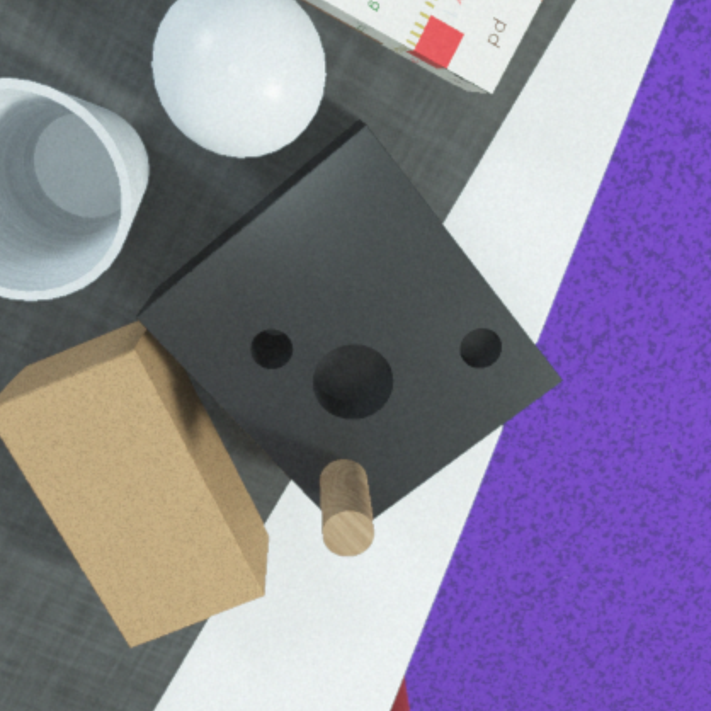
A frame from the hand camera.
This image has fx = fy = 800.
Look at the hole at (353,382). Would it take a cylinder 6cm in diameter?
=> no
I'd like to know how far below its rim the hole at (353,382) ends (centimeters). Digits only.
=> 2
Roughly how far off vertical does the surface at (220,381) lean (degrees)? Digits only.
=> 90
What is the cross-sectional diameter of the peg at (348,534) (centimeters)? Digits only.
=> 2
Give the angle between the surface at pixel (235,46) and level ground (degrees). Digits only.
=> 12
